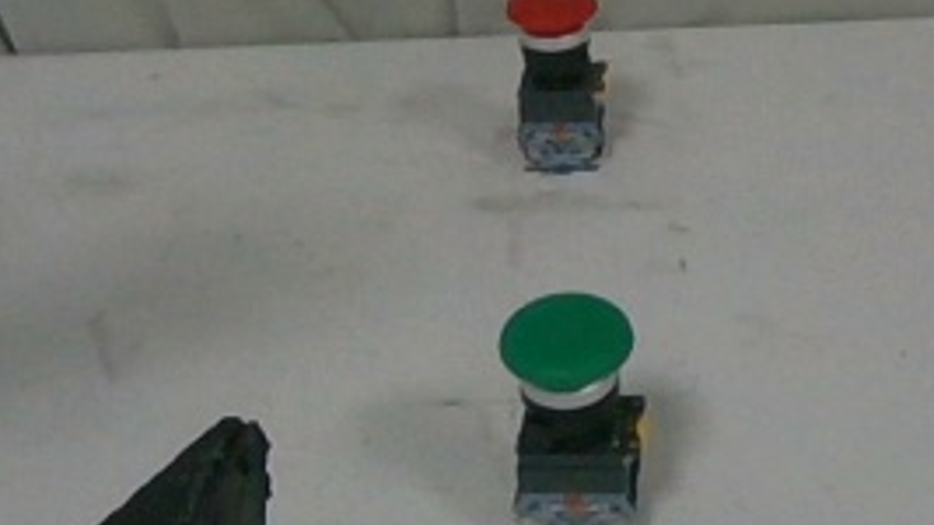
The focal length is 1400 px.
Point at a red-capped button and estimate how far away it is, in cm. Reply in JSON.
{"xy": [547, 8], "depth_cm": 58.1}
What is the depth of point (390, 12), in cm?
70.8
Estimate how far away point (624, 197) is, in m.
0.592
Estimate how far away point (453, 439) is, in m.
0.469
